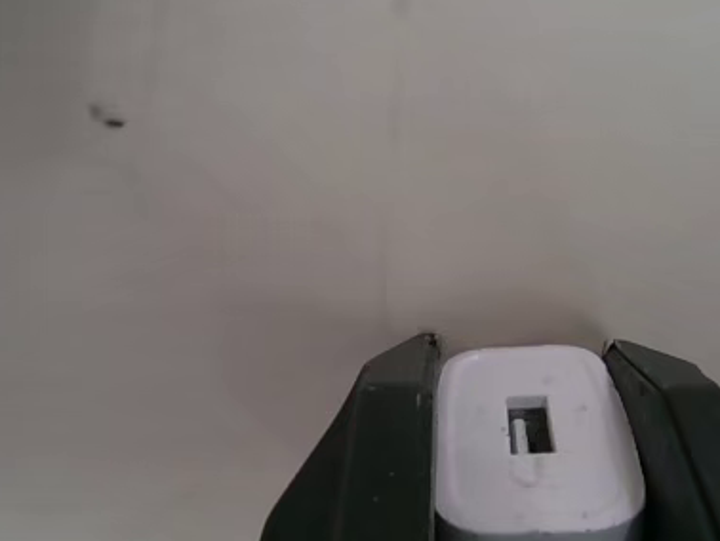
The estimated distance from the surface at 679,503 to the surface at 580,311 is three centimetres.
From the lens, the surface at 616,73 is about nine centimetres away.
The small plain white charger block at 536,475 lies at roughly eight centimetres from the camera.
Seen from the camera, the surface at 578,372 lies at a depth of nine centimetres.
The 3D distance between the small plain white charger block at 536,475 and the surface at 418,261 comes to three centimetres.
Between the surface at 679,503 and the surface at 580,311, the greater distance from the camera belongs to the surface at 580,311.
The surface at 273,254 appears at a camera distance of nine centimetres.
